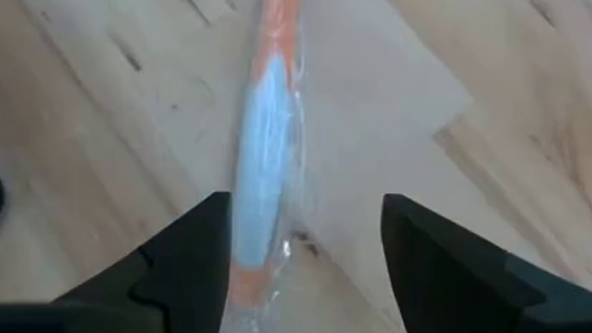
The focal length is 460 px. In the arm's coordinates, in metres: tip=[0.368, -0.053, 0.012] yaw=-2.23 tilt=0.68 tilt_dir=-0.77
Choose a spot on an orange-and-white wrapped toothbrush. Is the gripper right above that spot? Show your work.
Orange-and-white wrapped toothbrush: pixel (271, 131)
Spot straight below the gripper: (292, 223)
Gap right in the picture ≈ -0.007 m
Gap up in the picture ≈ 0.026 m
Picture right, in the arm's axes = (cos(yaw), sin(yaw)) = (cos(-2.23), sin(-2.23)) = (-0.612, -0.790)
Picture up, in the arm's axes = (-sin(yaw), cos(yaw)) = (0.790, -0.612)
Move = gap right × picture right + gap up × picture up = -0.007 × (-0.612, -0.790) + 0.026 × (0.790, -0.612) = (0.025, -0.010) m
Goal = tip + move = (0.368, -0.053) + (0.025, -0.010) = (0.393, -0.063) m
Length of the move = √(0.025² + (-0.010)²) = 0.027 m
Lined up (within 0.02 m)? 0.027 ≥ 0.02, so no
